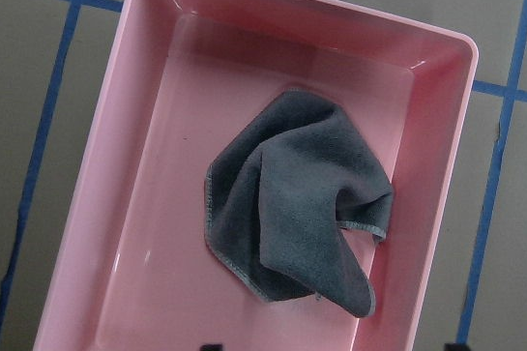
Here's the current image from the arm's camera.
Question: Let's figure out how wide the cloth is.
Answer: Roughly 16.1 centimetres.

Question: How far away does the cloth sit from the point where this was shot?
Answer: Roughly 35.4 centimetres.

